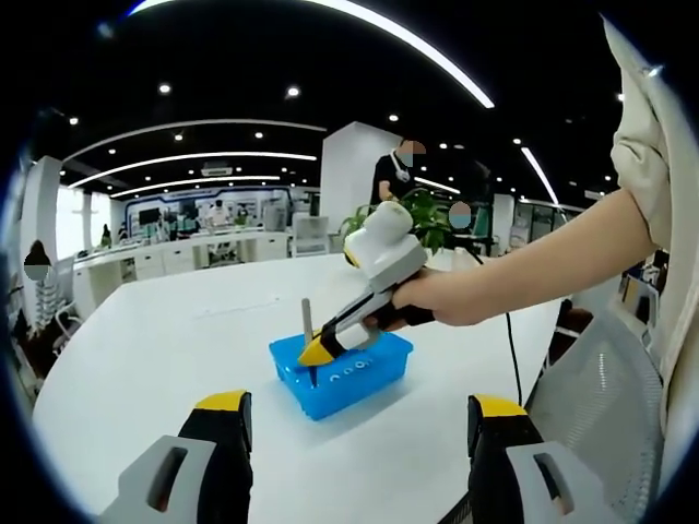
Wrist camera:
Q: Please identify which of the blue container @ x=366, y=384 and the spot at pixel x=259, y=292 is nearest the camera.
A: blue container @ x=366, y=384
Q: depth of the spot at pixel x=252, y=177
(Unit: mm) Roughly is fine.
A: 4728
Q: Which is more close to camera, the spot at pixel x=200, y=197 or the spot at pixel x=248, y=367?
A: spot at pixel x=248, y=367
